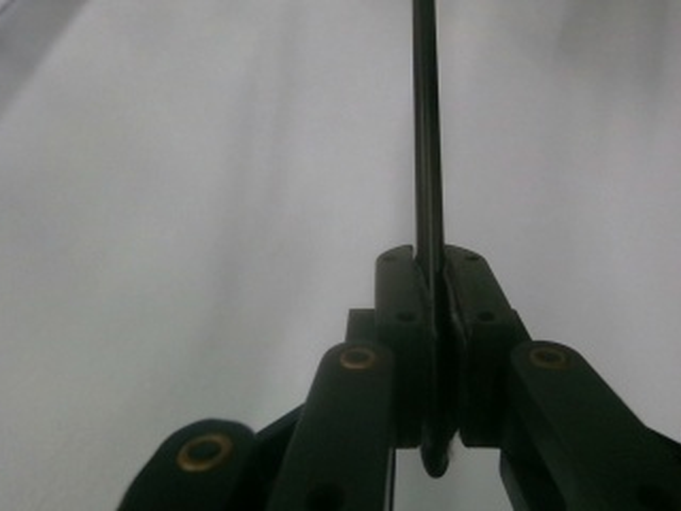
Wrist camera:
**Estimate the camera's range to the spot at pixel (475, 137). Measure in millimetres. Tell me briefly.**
The spot at pixel (475, 137) sits 188 millimetres from the camera.

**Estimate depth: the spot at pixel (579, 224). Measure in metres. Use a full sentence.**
The spot at pixel (579, 224) appears at a camera distance of 0.180 metres.

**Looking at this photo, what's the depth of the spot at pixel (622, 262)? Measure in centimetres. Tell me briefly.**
The spot at pixel (622, 262) sits 17.6 centimetres from the camera.

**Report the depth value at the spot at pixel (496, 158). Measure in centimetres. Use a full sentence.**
The camera is separated from the spot at pixel (496, 158) by 18.6 centimetres.

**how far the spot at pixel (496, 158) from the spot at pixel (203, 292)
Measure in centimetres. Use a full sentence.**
The real-world distance between the spot at pixel (496, 158) and the spot at pixel (203, 292) is approximately 12.5 centimetres.

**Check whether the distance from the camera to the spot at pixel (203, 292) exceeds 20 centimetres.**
no

